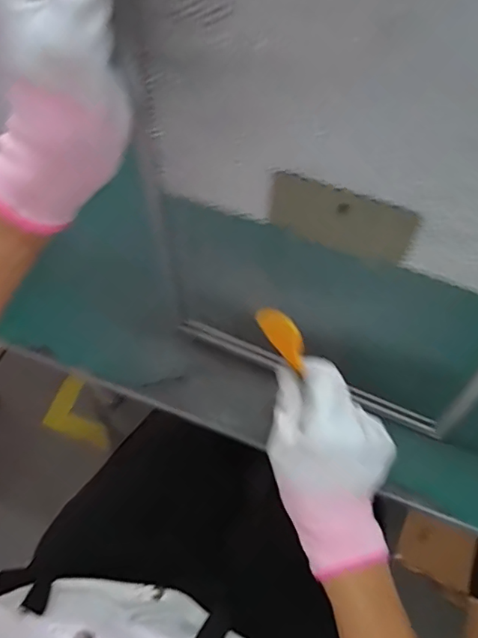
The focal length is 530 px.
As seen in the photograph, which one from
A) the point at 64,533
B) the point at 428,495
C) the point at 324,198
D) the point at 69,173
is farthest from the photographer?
the point at 64,533

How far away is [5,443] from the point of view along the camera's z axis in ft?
3.85

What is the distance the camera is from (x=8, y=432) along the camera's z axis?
1.18m

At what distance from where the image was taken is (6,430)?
46.47 inches

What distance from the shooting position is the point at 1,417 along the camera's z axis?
119.2 cm

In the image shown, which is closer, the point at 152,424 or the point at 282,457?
the point at 282,457

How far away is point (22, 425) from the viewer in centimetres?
118.2

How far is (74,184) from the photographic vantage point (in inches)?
10.92

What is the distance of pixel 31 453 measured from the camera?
3.832ft

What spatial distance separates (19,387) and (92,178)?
1.03m

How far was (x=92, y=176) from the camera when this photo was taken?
11.12 inches

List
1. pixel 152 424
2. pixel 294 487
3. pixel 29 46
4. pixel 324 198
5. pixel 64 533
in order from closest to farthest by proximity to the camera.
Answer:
pixel 29 46
pixel 324 198
pixel 294 487
pixel 64 533
pixel 152 424

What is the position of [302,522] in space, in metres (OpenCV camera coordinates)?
(0.045, 0.144, 0.369)

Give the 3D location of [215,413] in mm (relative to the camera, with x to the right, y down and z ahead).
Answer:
(-21, 85, 473)

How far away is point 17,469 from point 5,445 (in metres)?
0.06

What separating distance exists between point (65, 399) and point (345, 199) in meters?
1.04

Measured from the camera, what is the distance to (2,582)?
0.51 m

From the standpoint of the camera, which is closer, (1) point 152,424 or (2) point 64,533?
(2) point 64,533

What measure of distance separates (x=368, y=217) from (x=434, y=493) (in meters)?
0.29

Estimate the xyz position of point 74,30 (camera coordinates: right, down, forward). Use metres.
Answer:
(-0.067, -0.118, 0.224)

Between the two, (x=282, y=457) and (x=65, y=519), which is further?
(x=65, y=519)

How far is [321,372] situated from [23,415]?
1.00m
